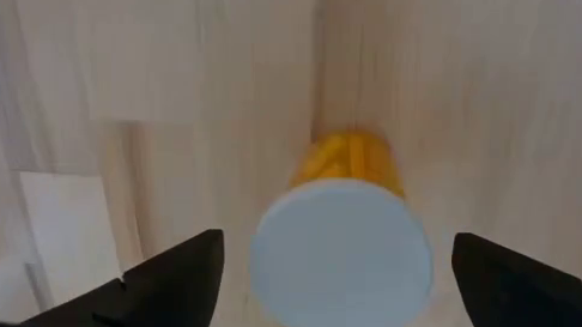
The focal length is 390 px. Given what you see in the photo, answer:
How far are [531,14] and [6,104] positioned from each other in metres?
0.176

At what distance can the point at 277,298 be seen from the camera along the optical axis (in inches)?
2.81

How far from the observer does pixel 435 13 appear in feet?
0.372

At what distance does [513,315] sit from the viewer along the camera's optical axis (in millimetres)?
77

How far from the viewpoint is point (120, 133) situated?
0.142 m

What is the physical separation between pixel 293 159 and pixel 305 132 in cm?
1.1

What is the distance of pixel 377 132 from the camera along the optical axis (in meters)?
0.127

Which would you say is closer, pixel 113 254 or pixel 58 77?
pixel 58 77

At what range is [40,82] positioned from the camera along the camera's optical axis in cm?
14.0

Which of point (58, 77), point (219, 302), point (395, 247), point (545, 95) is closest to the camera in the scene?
point (395, 247)

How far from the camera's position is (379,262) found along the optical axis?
2.61 inches

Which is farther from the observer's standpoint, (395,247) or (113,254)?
(113,254)

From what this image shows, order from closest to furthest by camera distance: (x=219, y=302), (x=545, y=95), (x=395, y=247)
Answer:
(x=395, y=247)
(x=545, y=95)
(x=219, y=302)

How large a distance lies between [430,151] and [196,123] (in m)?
0.079

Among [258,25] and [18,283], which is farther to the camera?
[18,283]

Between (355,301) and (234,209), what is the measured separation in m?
0.083

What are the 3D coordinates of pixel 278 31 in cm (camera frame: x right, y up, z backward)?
(-0.4, 4.0, -12.2)

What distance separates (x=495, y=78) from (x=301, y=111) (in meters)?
0.061

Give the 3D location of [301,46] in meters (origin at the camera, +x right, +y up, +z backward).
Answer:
(0.003, 0.036, -0.122)

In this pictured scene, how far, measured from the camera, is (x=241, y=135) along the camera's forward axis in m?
0.135

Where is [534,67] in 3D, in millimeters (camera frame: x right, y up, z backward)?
(73, 29, -113)

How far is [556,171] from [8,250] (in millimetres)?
214

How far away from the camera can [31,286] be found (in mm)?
172
